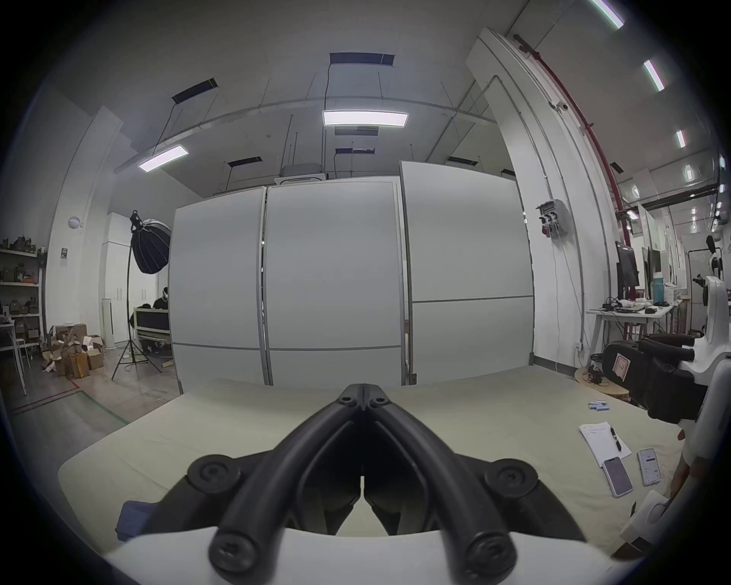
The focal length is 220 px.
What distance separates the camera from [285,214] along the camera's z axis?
1.43 metres

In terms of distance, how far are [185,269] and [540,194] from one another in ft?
12.08

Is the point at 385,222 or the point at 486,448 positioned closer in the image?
the point at 486,448

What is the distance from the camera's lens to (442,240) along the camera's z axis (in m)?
1.47

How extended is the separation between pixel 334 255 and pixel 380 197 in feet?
1.77

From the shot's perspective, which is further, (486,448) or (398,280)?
(398,280)

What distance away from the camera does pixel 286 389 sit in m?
1.02

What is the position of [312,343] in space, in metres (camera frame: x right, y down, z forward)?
(-0.362, 0.340, 1.417)

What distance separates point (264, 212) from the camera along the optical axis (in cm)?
142.9

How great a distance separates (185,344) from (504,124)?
180.45 inches

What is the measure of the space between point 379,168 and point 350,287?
23.298 ft

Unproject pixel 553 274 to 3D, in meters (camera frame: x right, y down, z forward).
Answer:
(2.068, -0.213, 1.783)

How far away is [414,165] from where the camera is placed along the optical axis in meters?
1.48

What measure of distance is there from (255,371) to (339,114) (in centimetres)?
321.4

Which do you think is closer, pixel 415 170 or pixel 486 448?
pixel 486 448

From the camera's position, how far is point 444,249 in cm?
147.3

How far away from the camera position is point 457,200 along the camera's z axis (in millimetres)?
1495

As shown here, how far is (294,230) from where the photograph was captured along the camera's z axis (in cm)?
143.1

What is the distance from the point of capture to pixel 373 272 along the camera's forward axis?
1.45 m

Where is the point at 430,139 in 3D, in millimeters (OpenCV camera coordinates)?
(1951, -4623, 5267)

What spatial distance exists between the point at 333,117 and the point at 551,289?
353.3 cm
